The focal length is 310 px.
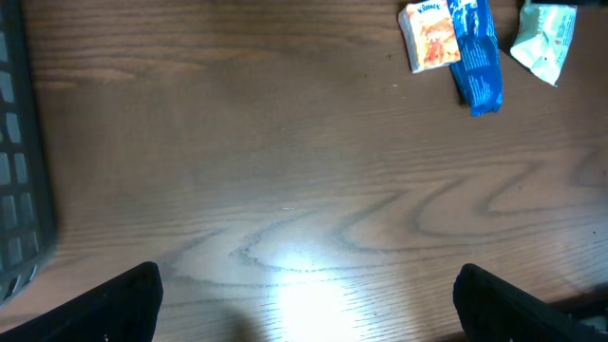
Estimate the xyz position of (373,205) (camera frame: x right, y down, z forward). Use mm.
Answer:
(83, 41, 378)

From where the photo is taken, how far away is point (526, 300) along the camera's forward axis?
0.225 feet

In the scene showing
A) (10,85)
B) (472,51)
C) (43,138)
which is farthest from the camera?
(472,51)

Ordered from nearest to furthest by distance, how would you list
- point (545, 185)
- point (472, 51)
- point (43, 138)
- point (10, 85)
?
point (10, 85) → point (43, 138) → point (472, 51) → point (545, 185)

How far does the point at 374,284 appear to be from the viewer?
1.252ft

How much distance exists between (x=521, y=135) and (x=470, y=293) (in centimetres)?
40.8

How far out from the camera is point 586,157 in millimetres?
423

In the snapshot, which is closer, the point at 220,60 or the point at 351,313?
the point at 220,60

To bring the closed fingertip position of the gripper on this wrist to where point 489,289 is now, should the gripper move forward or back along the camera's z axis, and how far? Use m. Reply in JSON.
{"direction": "back", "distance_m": 0.017}

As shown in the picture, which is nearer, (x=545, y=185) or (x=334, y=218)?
(x=334, y=218)

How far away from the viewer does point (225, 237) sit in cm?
35.1

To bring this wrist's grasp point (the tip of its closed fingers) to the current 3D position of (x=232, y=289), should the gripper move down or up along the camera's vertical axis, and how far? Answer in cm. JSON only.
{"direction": "down", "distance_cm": 10.2}

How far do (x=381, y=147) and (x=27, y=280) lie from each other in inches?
15.24

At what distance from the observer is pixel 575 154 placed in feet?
1.379

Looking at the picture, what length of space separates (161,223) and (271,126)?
162 millimetres

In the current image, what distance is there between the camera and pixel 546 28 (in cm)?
37.8

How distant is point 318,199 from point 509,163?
10.29 inches

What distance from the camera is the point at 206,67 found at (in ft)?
1.119

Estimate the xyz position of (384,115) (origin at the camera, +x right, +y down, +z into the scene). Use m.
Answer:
(0.095, -0.069, 0.375)

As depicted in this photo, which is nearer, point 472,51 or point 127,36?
point 127,36

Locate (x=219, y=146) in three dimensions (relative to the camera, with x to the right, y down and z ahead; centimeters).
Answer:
(-9.6, -2.8, 34.6)

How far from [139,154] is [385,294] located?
33.3cm

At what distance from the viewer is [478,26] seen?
1.198 feet

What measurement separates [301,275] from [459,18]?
35.7 centimetres

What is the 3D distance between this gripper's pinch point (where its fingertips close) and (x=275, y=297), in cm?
29.3

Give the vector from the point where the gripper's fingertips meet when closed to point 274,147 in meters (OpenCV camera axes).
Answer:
(-0.036, -0.061, 0.261)

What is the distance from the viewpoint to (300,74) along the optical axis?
35.8 cm
